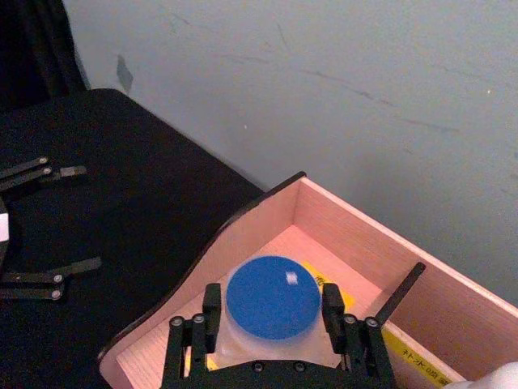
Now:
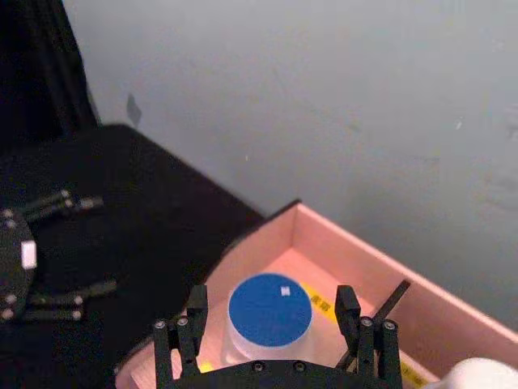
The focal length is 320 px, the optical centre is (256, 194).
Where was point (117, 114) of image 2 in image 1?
[106, 77]
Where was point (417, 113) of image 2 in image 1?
[440, 77]
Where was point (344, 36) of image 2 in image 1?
out of view
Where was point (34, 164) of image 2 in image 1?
[17, 130]
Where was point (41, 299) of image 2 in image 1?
[16, 277]
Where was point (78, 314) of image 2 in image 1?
[57, 293]
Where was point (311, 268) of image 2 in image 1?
[314, 247]
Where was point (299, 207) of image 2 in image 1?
[303, 181]
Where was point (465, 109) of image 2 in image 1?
[499, 72]
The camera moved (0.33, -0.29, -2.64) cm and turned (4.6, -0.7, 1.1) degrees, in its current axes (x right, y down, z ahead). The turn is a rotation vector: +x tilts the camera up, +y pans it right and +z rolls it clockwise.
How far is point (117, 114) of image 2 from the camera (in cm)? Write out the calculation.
Match in image 1: (106, 77)
Lens distortion: small
Without the rotation = (106, 77) rotated by (-4.6, 0.7, -1.1) degrees = (113, 109)
Parallax in y = 109 − 114 = -5 px, too small to triangulate
Depth by eye ≈ 73.5 cm
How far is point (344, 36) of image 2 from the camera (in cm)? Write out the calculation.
Match in image 1: out of view, so can't triangulate
Depth by eye ≈ 28.1 cm
